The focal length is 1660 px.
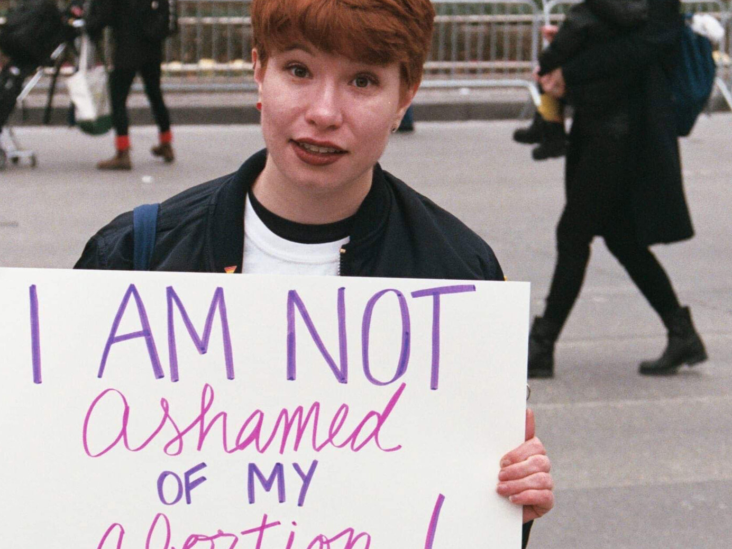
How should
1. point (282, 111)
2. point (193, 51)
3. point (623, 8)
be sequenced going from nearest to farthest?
point (282, 111) → point (623, 8) → point (193, 51)

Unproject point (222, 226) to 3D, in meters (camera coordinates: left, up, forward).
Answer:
(0.20, 0.07, 2.28)

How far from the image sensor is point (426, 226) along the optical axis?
2.37 m

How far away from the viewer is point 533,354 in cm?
687

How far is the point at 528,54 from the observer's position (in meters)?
18.6

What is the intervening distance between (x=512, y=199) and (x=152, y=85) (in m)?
3.10

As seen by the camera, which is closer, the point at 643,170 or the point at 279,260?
the point at 279,260

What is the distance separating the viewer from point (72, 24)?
43.6ft

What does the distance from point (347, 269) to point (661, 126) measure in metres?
4.52

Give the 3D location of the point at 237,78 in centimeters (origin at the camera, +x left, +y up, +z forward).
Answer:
(141, 215, 1814)

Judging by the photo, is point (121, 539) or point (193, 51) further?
point (193, 51)

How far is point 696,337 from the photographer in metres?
6.83

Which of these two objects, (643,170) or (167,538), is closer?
(167,538)

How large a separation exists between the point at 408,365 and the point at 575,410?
13.7ft

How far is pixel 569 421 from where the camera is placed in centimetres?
616

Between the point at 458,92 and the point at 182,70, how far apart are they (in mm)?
3198

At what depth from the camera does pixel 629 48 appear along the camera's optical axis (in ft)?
21.5

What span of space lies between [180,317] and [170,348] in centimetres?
5

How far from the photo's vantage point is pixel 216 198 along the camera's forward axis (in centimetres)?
231

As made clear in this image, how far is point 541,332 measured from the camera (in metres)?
6.83

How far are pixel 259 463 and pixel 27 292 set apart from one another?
0.39 m

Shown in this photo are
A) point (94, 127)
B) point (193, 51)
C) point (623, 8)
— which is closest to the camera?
point (623, 8)

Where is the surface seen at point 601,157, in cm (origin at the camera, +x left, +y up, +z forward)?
(-94, 46, 659)
